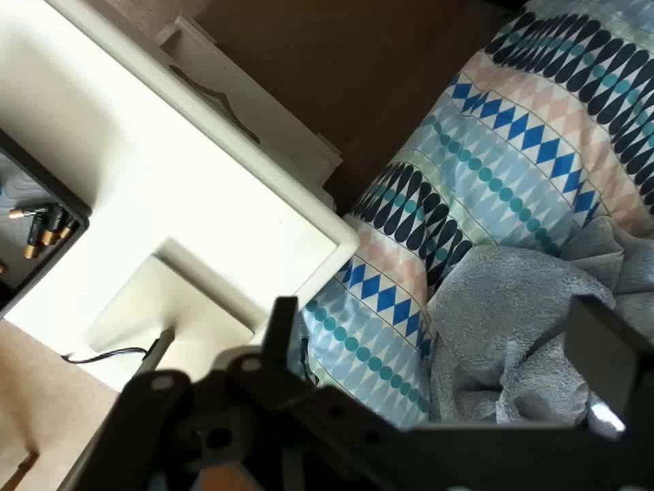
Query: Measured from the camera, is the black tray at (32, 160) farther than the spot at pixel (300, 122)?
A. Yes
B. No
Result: B
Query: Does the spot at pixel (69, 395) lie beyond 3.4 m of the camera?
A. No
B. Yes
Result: A
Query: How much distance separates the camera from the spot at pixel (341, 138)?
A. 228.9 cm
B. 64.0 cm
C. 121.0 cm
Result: C
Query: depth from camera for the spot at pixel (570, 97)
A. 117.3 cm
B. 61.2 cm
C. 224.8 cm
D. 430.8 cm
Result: B
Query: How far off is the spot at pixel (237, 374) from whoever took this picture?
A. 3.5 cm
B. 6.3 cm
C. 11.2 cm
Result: C
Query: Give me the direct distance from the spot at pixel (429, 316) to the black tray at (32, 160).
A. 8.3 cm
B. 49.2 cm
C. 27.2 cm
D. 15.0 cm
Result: B
